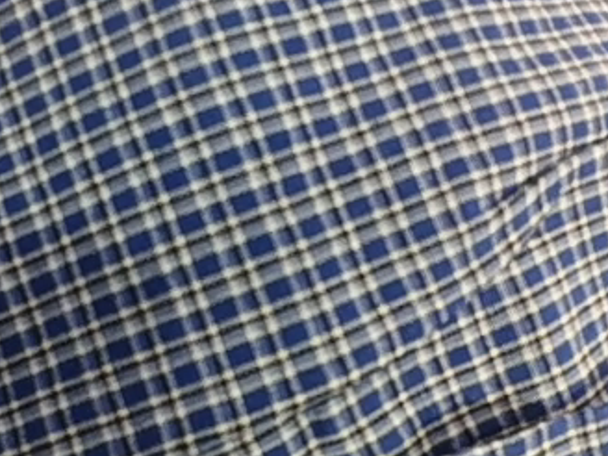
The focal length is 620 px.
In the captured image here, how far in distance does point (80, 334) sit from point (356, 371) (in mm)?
43

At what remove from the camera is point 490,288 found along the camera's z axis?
0.10 m

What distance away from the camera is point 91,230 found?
0.09m

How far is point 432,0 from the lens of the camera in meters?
0.10

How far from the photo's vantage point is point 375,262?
98mm

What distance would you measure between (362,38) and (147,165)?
4.2 centimetres

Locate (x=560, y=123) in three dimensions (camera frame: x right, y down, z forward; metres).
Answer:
(0.046, -0.019, 0.104)

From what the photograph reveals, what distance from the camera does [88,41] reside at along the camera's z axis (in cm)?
9.5

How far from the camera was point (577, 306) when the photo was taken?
103mm

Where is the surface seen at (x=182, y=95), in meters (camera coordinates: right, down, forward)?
(-0.019, -0.021, 0.096)

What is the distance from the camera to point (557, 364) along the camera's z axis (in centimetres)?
10.1

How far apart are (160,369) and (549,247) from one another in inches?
2.69

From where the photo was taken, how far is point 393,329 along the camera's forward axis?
9.7cm

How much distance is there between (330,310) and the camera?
9.6 cm

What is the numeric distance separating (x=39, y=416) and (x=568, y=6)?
0.396ft

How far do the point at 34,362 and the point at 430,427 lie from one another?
0.06 meters

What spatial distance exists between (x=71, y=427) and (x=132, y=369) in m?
0.01

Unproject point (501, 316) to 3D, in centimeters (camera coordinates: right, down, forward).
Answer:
(3.3, 1.4, 10.0)
